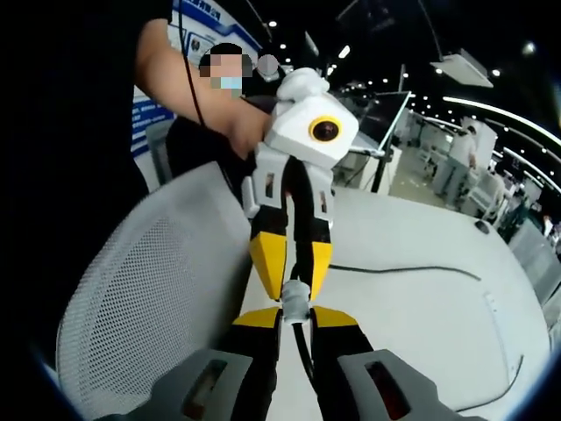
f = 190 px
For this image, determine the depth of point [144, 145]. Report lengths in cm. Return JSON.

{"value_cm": 119}

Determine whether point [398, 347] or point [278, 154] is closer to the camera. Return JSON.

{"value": "point [278, 154]"}

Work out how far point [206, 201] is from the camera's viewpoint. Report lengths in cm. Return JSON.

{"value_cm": 28}

